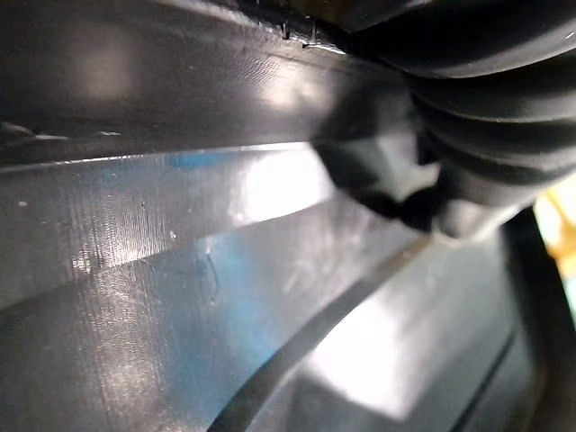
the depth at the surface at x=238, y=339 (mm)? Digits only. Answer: 92
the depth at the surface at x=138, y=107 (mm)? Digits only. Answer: 72
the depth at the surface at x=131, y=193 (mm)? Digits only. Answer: 78
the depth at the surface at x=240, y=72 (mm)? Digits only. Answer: 70
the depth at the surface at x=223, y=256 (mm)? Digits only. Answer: 93
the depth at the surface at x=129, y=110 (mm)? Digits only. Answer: 72
